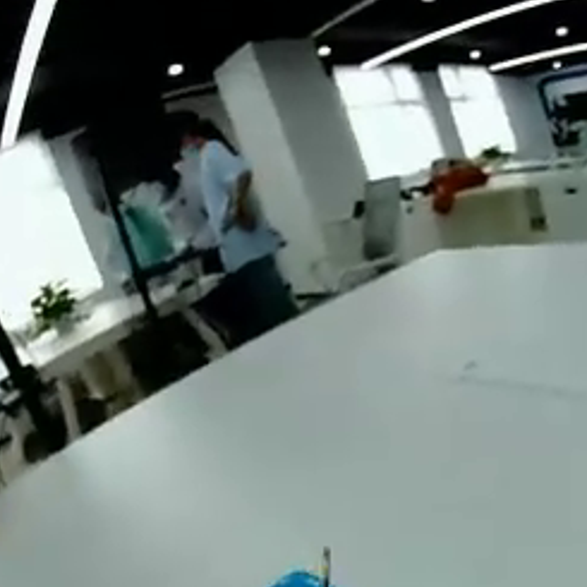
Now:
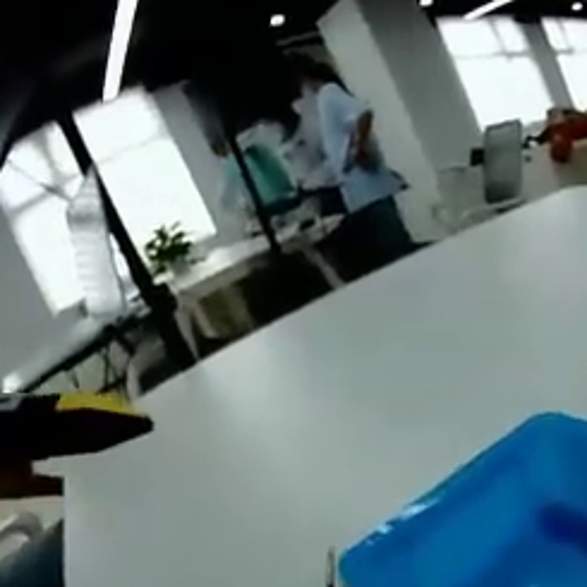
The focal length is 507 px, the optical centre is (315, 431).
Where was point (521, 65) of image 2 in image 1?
[414, 113]
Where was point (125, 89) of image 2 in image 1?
[23, 137]
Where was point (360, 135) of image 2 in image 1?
[239, 194]
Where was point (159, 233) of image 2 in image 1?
[45, 290]
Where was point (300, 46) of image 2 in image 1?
[193, 98]
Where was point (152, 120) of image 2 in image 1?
[46, 168]
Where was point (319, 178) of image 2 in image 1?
[203, 237]
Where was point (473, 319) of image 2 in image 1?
[302, 421]
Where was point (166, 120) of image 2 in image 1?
[60, 169]
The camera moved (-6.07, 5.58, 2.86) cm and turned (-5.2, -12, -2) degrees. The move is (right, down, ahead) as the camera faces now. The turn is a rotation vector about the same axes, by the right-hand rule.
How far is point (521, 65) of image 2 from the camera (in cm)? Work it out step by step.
In image 1: (414, 113)
Lens distortion: too large to triangulate
Depth ≈ 409.4 cm
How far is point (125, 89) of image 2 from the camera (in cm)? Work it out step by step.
In image 1: (23, 137)
Lens distortion: too large to triangulate
Depth ≈ 338.1 cm
